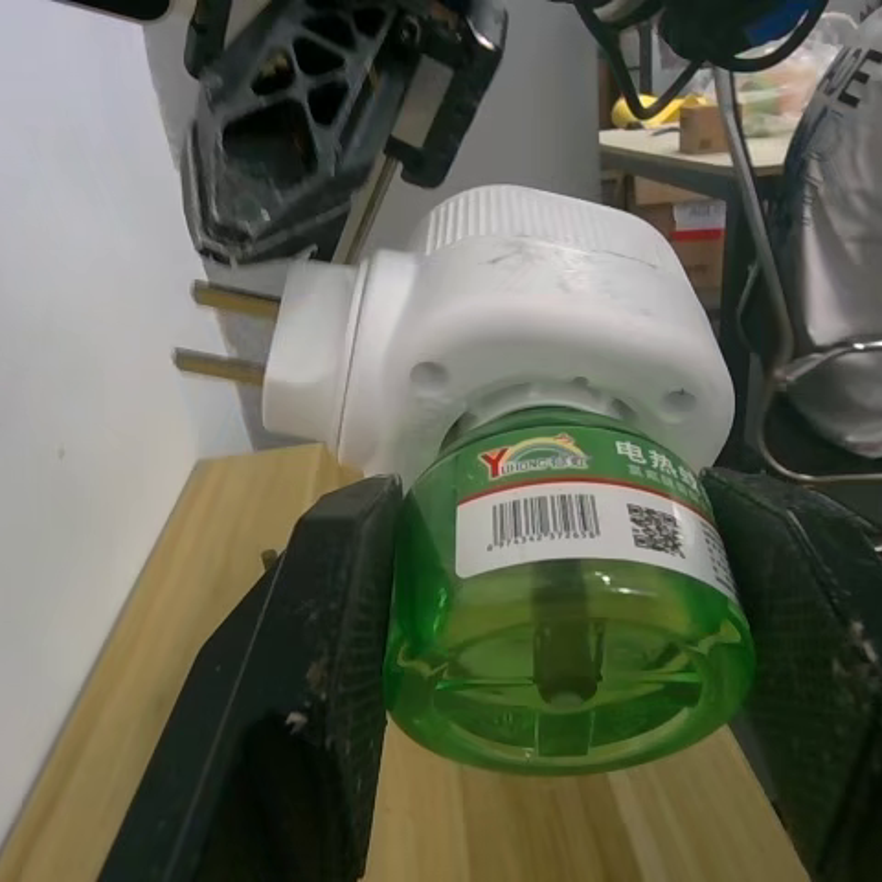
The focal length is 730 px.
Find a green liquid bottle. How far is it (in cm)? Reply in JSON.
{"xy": [572, 633], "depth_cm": 7.0}
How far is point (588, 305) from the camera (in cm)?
9.9
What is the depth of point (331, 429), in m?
0.110
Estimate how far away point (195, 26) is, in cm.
10.4
